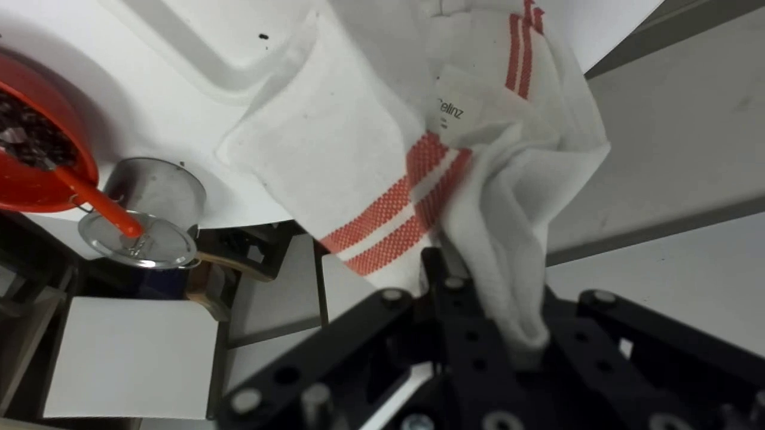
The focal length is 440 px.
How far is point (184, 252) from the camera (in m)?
0.406
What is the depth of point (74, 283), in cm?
108.9
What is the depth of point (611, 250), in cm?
86.5
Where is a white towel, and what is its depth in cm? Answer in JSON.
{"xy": [418, 129], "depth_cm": 14.7}
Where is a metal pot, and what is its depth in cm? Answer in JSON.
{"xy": [152, 187], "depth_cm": 39.0}
